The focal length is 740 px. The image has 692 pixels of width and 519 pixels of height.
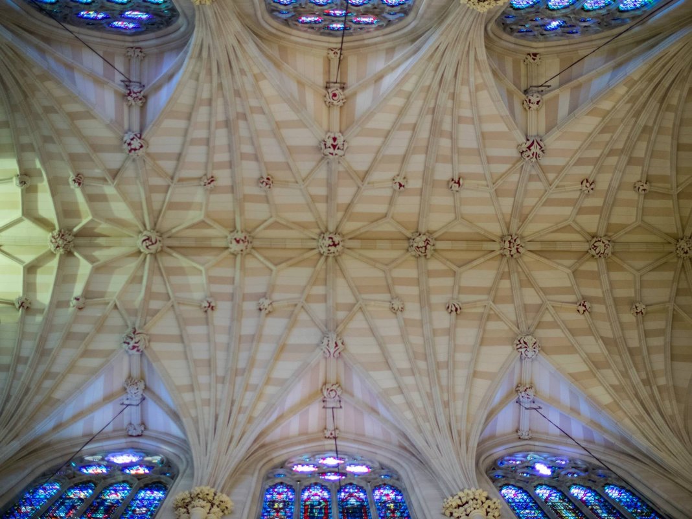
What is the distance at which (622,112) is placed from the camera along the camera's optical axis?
21156 millimetres

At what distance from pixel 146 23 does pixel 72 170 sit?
4.73 m

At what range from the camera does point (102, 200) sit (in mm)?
22031

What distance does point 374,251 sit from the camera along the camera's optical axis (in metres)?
23.2

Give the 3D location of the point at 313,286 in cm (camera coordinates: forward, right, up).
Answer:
(2284, -101, -84)

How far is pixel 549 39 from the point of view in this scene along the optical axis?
2061 cm

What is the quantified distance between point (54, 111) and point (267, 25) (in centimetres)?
635

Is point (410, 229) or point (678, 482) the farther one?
point (410, 229)

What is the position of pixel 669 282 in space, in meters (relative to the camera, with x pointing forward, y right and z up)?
(23.03, 10.04, -0.72)

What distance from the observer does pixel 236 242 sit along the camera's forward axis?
2262 centimetres

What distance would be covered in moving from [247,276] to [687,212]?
13.7 meters

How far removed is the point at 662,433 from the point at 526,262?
627cm

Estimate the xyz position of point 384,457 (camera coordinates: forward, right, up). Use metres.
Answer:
(20.50, 1.06, -5.46)

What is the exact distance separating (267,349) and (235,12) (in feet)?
31.1

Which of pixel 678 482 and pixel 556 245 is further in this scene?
pixel 556 245

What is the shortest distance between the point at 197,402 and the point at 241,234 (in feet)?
17.1

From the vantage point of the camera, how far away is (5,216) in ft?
71.9

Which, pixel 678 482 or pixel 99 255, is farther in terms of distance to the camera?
pixel 99 255

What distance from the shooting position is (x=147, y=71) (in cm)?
2062

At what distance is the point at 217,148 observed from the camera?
21531mm

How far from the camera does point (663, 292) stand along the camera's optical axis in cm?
2300
